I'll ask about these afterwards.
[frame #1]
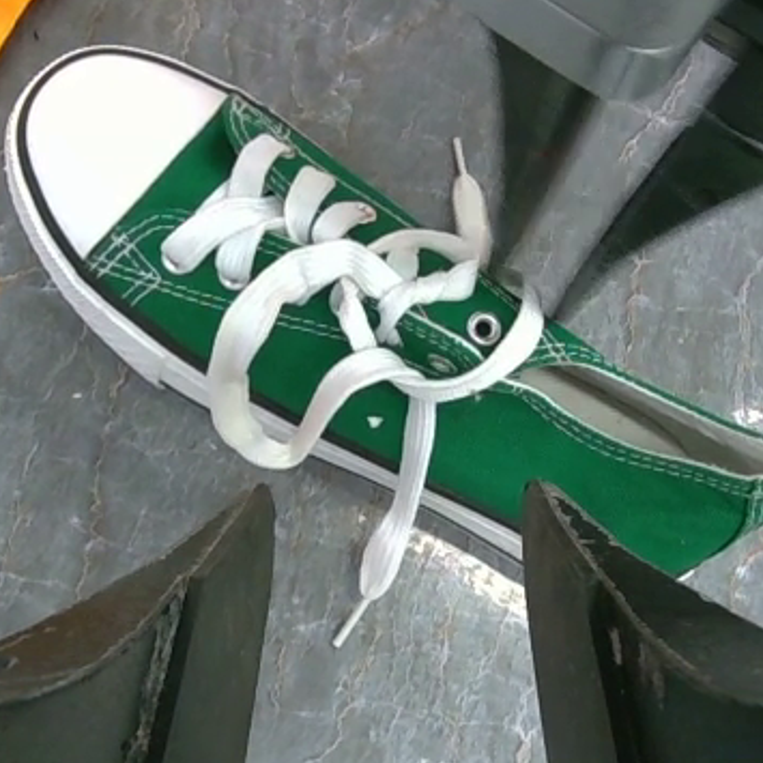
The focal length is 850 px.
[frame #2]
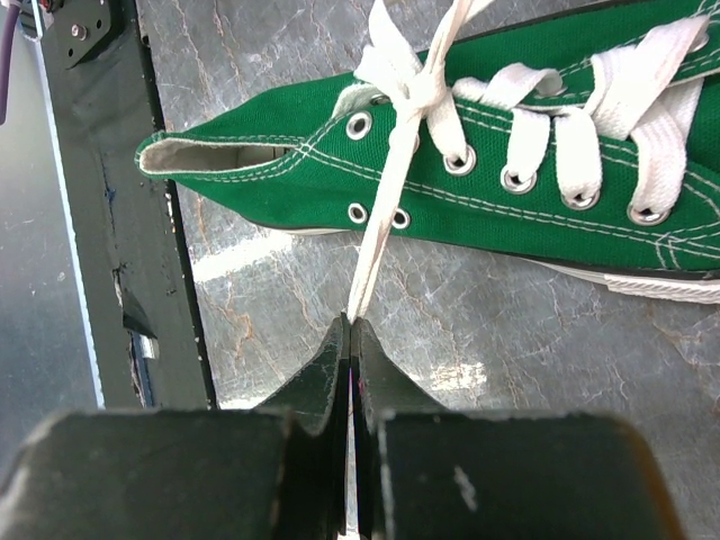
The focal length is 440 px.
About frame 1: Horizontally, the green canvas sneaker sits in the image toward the left.
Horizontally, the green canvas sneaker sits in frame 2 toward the right.
